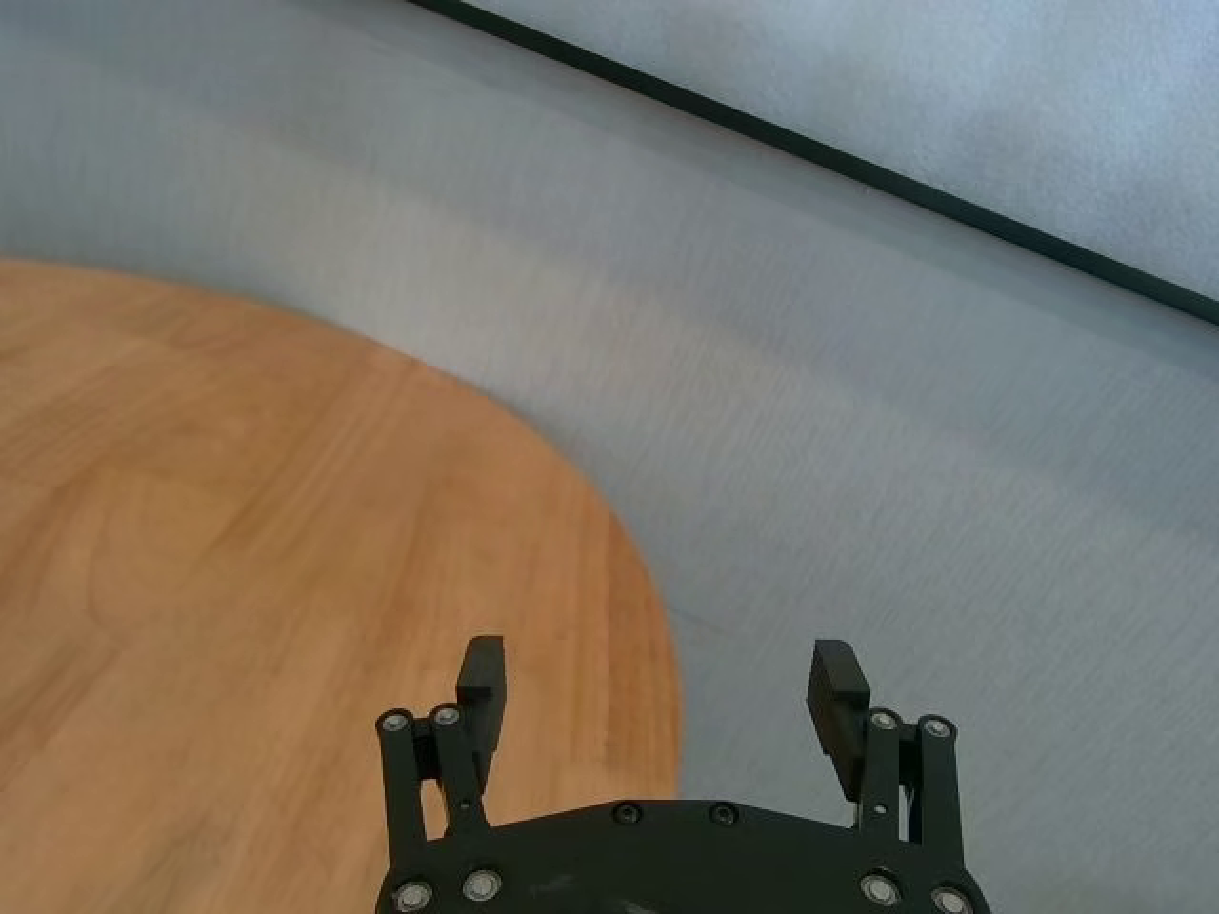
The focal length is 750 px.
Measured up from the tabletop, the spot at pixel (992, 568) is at 31 mm.
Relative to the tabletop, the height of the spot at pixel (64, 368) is 0 mm.
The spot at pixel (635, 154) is 202 mm above the tabletop.
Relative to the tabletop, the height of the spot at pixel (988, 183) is 261 mm.
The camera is 253 mm above the tabletop.
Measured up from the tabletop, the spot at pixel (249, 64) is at 163 mm.
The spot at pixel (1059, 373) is 175 mm above the tabletop.
